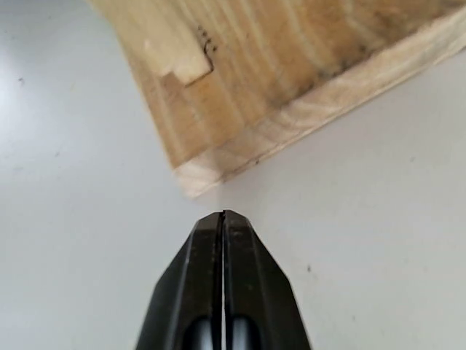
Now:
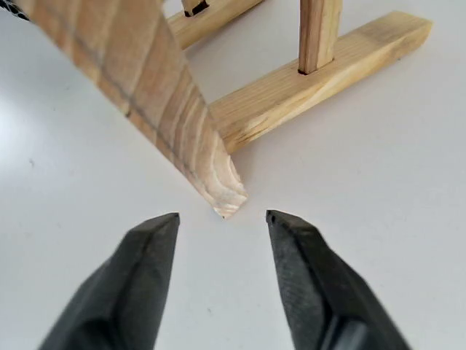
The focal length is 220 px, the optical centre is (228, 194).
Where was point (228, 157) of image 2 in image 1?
moved
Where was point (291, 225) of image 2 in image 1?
on the gripper
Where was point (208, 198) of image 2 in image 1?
moved
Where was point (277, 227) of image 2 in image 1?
on the gripper
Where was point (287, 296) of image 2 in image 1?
on the gripper
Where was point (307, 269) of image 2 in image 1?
on the gripper
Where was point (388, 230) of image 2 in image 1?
out of view
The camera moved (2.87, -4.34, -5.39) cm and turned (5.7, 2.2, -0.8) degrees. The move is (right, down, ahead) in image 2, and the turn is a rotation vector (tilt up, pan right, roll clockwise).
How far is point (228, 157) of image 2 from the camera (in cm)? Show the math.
Same point in image 1: it moved, so can't triangulate
Estimated depth ≈ 12.3 cm
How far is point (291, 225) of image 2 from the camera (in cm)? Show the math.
Same point in image 1: it moves with the camera, so can't triangulate
Estimated depth ≈ 7.7 cm
